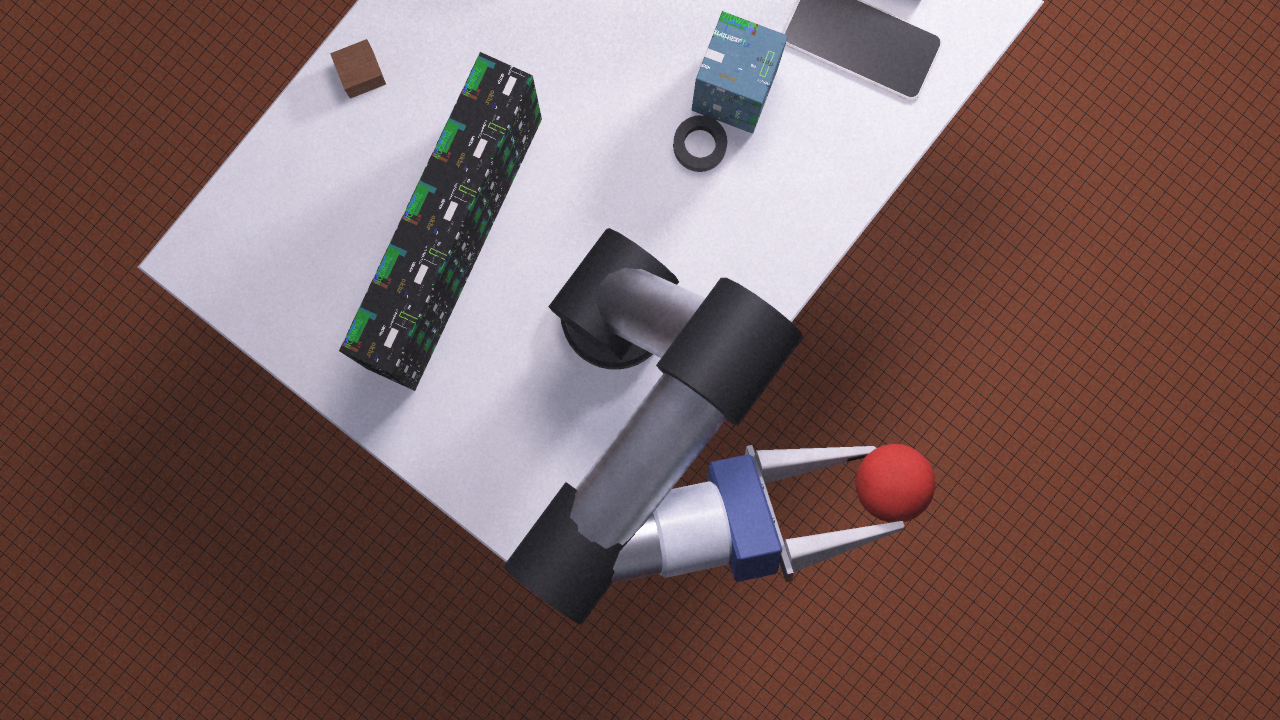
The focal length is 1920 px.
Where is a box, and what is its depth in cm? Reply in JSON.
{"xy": [738, 72], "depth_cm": 182.1}
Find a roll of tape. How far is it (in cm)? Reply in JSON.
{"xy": [705, 126], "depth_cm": 193.5}
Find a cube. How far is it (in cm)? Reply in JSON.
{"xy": [358, 68], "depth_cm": 191.8}
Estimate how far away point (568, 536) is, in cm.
160.1
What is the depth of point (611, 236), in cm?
174.3
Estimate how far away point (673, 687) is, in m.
2.580
